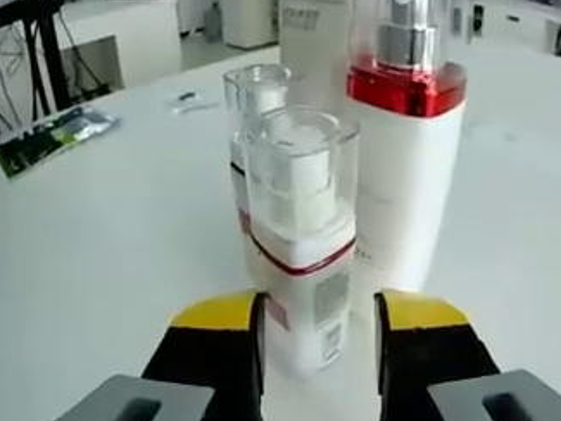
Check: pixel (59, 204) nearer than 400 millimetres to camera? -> yes
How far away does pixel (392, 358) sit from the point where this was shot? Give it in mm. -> 79
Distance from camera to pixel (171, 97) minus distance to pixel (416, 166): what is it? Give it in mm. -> 348
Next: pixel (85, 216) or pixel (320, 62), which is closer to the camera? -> pixel (320, 62)
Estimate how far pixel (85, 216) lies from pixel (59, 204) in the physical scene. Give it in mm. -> 38
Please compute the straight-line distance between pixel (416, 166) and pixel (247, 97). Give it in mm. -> 70
